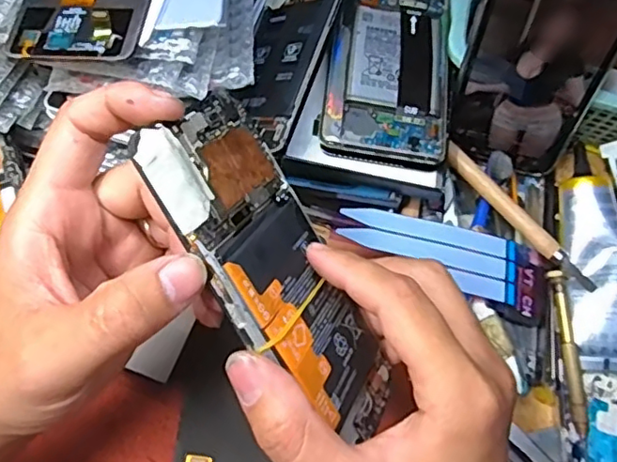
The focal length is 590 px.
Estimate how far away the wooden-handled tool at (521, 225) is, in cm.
36.7
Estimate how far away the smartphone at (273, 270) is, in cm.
24.2
